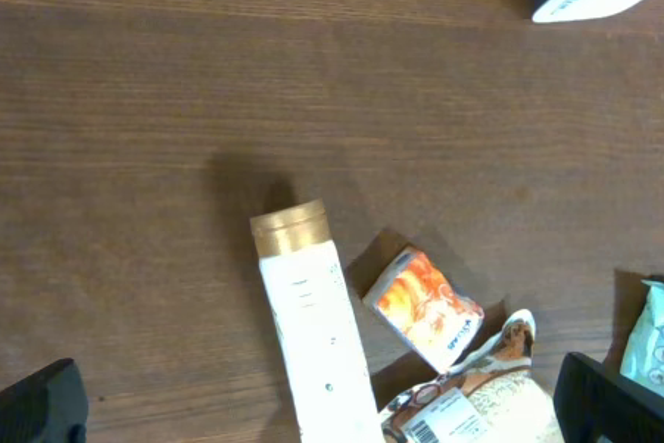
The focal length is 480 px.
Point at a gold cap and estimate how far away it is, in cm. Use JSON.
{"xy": [290, 228], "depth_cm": 28.7}
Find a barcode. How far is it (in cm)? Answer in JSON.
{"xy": [421, 433], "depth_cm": 32.1}
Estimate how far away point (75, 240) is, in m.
0.299
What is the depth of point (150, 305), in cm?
31.1
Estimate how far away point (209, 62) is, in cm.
31.5
